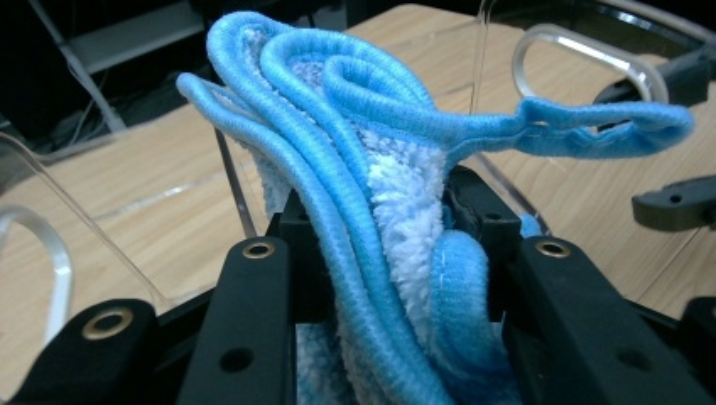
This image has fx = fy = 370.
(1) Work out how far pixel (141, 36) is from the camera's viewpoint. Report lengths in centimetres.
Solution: roughly 165.2 centimeters
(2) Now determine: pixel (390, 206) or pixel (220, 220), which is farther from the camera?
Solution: pixel (220, 220)
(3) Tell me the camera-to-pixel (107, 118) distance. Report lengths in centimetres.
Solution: roughly 167.9 centimeters
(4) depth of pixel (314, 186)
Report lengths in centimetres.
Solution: roughly 7.9 centimeters
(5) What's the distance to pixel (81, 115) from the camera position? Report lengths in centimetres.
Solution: roughly 176.1 centimeters
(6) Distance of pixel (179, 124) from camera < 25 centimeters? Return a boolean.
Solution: false
